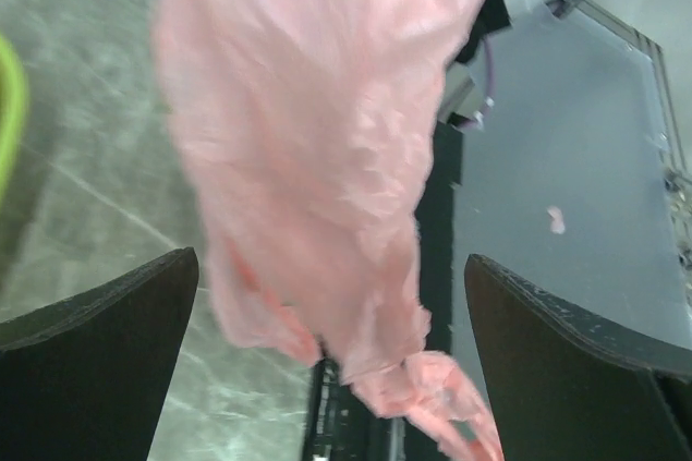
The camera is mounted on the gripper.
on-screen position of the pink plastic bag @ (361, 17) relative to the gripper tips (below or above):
above
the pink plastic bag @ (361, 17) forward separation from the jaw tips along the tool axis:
2.6 cm
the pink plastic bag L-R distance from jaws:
0.9 cm to the right
